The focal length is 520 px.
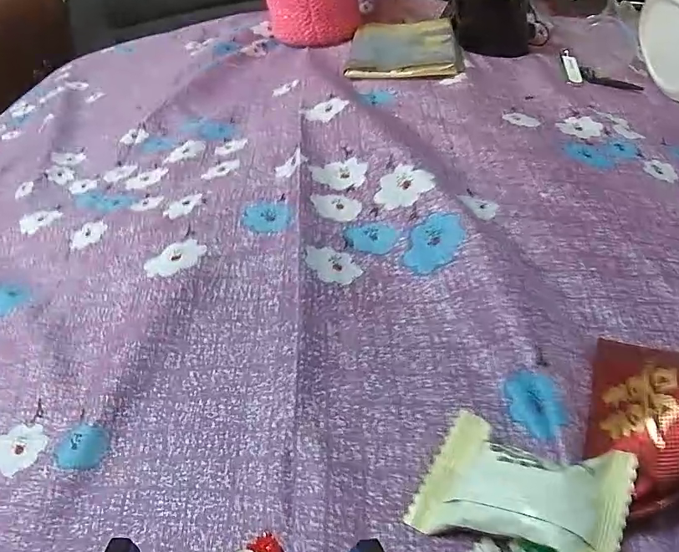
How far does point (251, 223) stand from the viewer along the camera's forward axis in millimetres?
216

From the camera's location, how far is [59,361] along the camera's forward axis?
0.175 meters

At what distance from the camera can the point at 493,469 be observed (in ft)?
0.372

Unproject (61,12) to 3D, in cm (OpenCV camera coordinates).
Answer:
(-86.0, -98.6, 143.2)

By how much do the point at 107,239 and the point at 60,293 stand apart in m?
0.037

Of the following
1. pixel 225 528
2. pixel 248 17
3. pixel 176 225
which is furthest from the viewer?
pixel 248 17

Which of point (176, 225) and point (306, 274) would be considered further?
point (176, 225)

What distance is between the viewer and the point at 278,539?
120mm

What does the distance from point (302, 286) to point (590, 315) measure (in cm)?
10.2

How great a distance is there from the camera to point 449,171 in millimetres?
235

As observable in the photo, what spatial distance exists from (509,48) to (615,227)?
229 mm

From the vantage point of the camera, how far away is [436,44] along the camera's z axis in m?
0.361

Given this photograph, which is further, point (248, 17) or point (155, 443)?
point (248, 17)

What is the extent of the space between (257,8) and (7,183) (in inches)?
44.88

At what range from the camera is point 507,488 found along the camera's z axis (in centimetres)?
10.8

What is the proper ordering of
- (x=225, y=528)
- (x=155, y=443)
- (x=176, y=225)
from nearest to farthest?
(x=225, y=528) → (x=155, y=443) → (x=176, y=225)

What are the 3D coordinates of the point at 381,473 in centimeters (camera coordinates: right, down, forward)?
(1.2, 5.2, 13.2)

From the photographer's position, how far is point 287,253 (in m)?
0.197

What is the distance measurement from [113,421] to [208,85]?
29.8 centimetres

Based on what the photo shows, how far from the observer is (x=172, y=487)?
13.3cm

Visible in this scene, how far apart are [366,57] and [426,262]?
0.231 meters

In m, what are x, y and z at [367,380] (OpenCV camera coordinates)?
(0.009, 0.032, 0.155)

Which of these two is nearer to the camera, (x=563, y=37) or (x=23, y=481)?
(x=23, y=481)
